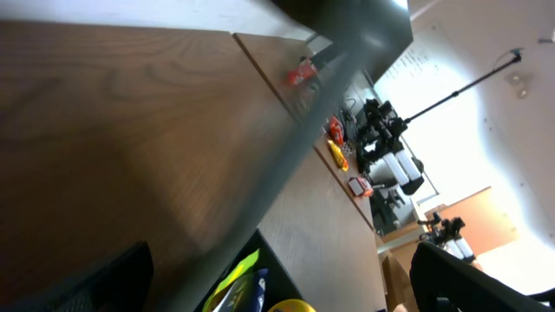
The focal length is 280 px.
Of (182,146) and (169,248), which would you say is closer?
(169,248)

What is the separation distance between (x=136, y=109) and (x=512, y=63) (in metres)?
1.823

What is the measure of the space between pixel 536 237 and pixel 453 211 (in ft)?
2.980

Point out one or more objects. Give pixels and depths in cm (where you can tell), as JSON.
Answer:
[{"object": "pale wall", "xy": [520, 157], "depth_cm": 311.7}, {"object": "slanting pole", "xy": [477, 81]}]

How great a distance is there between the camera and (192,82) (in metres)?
0.488

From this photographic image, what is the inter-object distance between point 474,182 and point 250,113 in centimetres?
358.2

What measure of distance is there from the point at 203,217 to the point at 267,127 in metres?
0.359

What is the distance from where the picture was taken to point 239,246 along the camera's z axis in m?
0.257

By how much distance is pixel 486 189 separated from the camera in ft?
10.607

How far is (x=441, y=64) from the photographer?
319.7cm

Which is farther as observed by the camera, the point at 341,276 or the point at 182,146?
the point at 341,276

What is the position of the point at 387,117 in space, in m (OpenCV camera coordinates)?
(0.564, -0.206, 1.475)

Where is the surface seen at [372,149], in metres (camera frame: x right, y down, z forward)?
(0.477, -0.037, 1.447)

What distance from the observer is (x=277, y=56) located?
1.144 meters

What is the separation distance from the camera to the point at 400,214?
3.346 metres

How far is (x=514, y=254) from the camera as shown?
3.234 metres

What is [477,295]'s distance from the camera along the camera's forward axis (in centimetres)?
6.3
